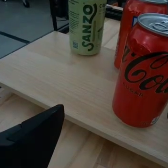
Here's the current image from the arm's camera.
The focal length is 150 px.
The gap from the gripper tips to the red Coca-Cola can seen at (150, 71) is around 5.1 cm.
